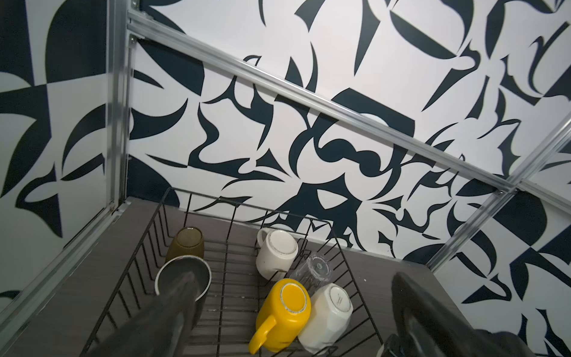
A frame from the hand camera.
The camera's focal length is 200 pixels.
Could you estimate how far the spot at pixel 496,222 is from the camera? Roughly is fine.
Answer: 76 centimetres
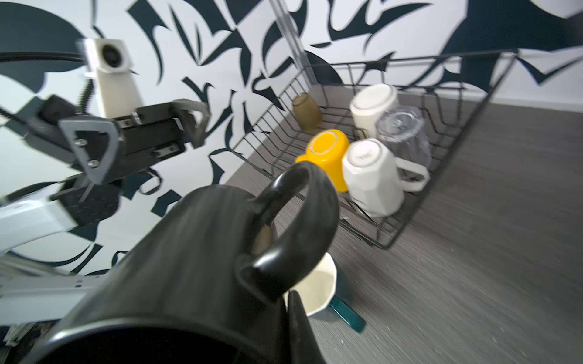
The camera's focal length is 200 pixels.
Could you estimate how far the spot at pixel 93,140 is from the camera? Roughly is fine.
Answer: 21 centimetres
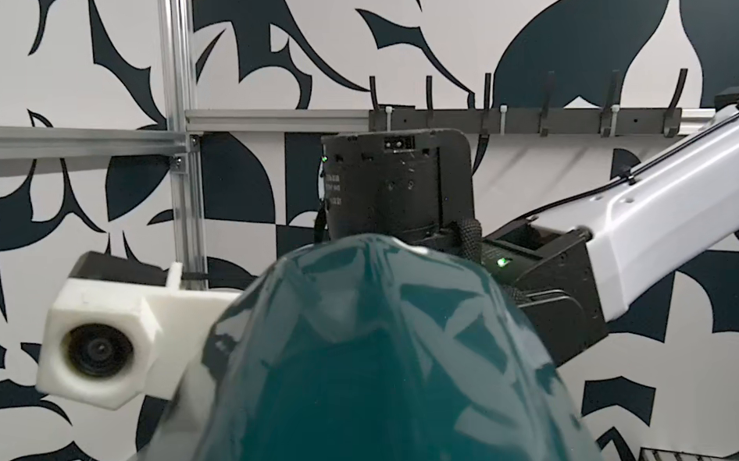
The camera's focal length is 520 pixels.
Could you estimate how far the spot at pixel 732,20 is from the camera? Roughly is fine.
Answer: 69 centimetres
